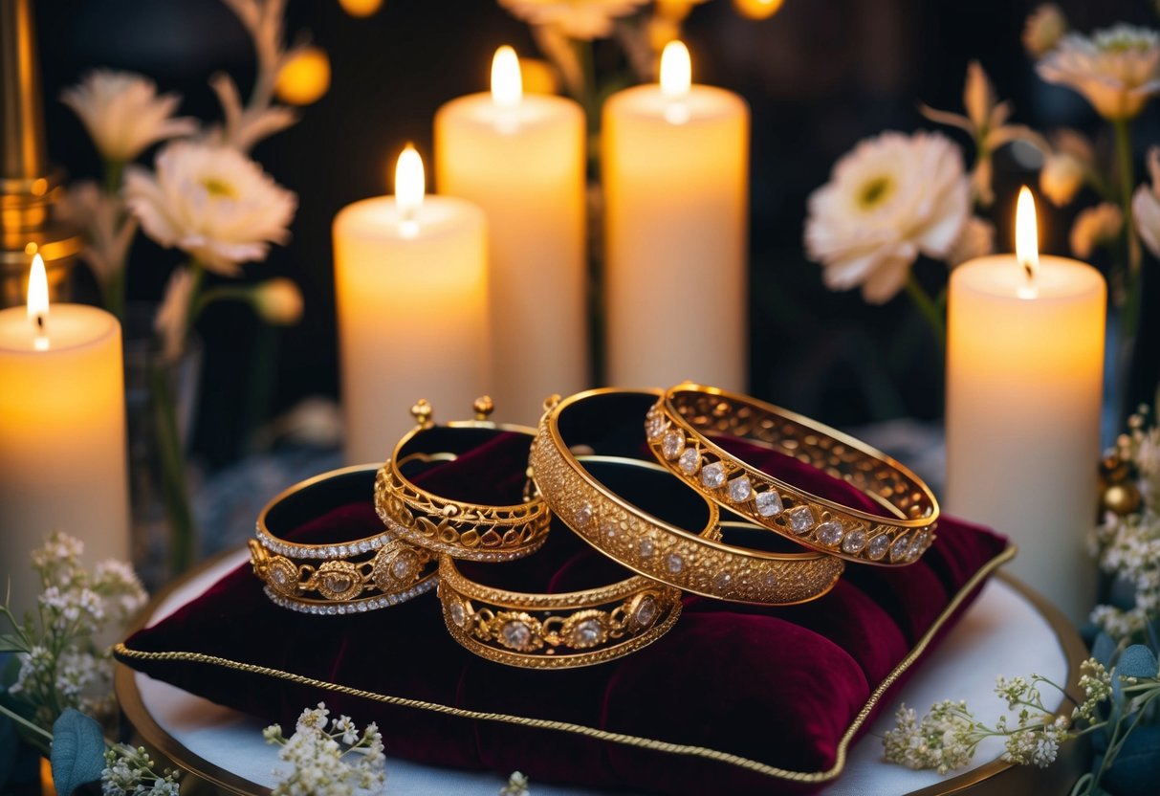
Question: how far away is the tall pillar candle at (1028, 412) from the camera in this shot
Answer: 24.5 in

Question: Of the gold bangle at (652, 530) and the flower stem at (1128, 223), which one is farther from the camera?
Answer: the flower stem

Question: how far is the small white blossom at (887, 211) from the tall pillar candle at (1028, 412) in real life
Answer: 3.2 in

